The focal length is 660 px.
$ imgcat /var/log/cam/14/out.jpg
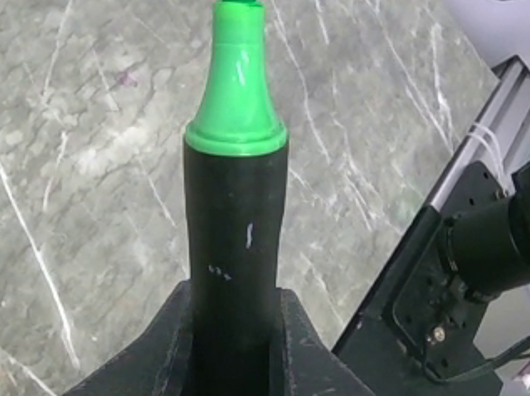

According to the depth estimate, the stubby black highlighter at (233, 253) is 4 inches from the camera.
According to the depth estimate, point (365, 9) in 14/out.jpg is 22 inches from the camera.
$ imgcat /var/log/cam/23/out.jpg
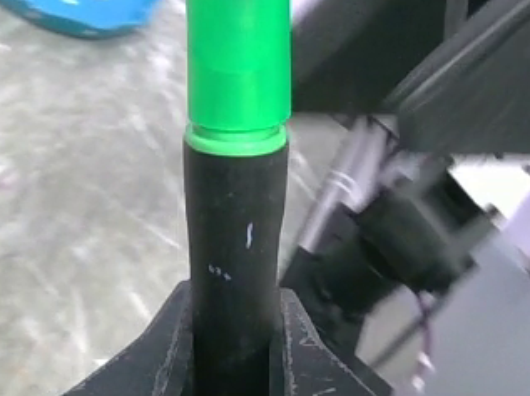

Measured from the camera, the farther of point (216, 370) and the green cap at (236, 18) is point (216, 370).
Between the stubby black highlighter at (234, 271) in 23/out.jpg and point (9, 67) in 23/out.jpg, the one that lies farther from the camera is point (9, 67) in 23/out.jpg.
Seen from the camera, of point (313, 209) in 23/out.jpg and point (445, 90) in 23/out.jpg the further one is point (313, 209) in 23/out.jpg.
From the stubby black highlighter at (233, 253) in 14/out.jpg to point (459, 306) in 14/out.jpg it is 15 inches.
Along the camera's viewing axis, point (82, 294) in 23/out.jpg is 16 inches out.
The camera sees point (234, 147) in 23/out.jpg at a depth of 4 inches.
